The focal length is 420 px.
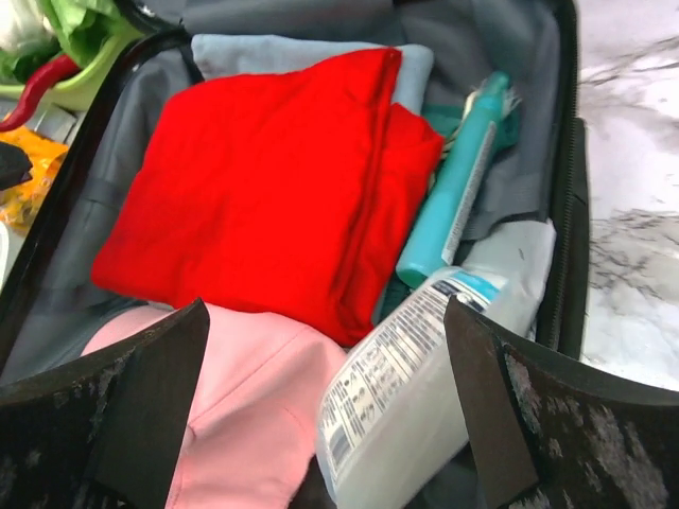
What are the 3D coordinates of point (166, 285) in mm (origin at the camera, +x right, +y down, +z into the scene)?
(-135, 22, 318)

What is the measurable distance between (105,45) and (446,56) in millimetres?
412

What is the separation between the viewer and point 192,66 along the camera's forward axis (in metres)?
0.411

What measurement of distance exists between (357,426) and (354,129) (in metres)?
0.181

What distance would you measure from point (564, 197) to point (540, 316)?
59mm

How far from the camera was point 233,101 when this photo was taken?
341 millimetres

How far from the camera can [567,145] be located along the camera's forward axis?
7.99 inches

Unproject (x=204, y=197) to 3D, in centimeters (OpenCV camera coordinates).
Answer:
(-10.7, -4.6, 32.2)

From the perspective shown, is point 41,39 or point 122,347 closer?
point 122,347

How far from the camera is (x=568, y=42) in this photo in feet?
0.725

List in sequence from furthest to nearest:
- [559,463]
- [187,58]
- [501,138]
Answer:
[187,58], [501,138], [559,463]

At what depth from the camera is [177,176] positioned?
1.126 feet

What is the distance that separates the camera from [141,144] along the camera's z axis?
414 millimetres

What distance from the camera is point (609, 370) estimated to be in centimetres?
25.8

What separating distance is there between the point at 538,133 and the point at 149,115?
1.199ft

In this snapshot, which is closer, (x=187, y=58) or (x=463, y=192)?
(x=463, y=192)

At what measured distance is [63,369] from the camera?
89 millimetres
